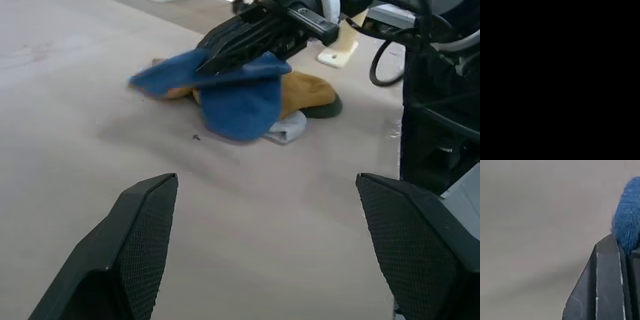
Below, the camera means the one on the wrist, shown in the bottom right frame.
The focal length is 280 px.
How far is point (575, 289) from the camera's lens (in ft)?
0.226

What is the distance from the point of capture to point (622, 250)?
7.8 cm

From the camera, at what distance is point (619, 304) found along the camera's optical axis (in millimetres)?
62

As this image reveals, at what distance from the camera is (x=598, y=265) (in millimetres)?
72

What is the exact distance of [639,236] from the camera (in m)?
0.083

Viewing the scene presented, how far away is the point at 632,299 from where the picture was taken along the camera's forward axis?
0.065 m

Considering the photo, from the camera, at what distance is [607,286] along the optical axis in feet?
0.217

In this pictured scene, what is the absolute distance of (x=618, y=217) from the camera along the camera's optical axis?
0.299 ft

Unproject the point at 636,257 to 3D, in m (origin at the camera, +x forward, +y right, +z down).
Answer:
(0.074, 0.020, 0.005)

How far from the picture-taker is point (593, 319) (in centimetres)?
6.1
